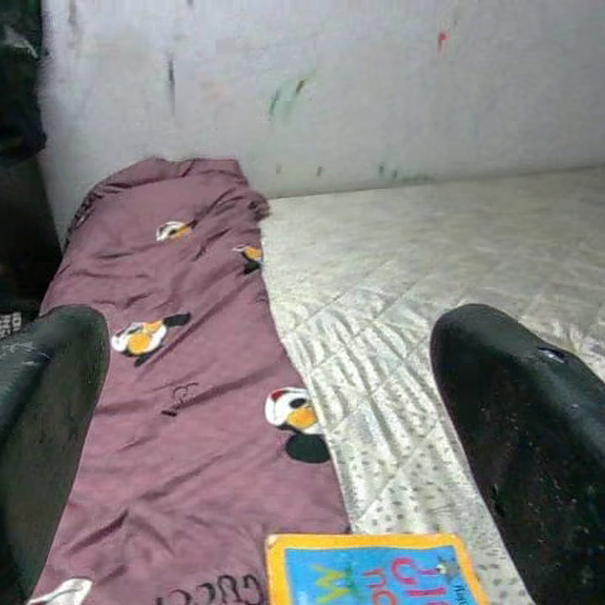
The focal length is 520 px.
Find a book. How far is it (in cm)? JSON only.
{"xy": [374, 571], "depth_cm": 43.1}
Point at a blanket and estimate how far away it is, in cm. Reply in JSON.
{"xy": [187, 417], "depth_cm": 62.5}
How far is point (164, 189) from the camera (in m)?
1.274
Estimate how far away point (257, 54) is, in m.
1.290
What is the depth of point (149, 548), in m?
0.459
